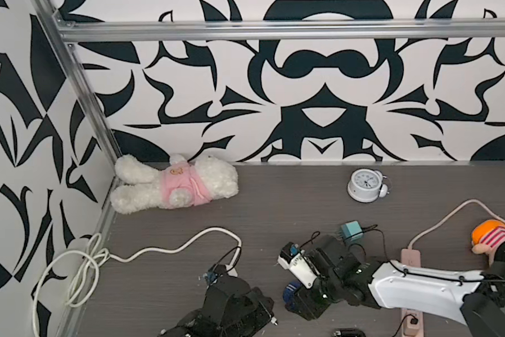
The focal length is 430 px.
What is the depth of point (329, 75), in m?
1.052
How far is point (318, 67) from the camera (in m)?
1.039
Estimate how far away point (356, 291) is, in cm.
69.0
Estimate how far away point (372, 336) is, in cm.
89.1
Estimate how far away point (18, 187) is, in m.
0.834
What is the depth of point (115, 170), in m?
1.074
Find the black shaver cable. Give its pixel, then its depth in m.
(414, 320), 0.843 m
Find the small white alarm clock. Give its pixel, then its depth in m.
(364, 184), 1.126 m
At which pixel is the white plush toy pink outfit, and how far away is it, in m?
(140, 187), 1.033 m
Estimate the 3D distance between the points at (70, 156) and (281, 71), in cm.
54.8
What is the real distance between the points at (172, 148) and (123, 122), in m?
0.146
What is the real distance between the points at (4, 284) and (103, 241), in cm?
28.2
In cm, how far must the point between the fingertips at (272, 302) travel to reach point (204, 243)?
26.4
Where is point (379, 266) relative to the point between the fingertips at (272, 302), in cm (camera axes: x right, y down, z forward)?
18.5, -9.9, -18.6
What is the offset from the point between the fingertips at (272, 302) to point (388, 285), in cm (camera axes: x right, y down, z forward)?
19.0, -7.6, -23.1
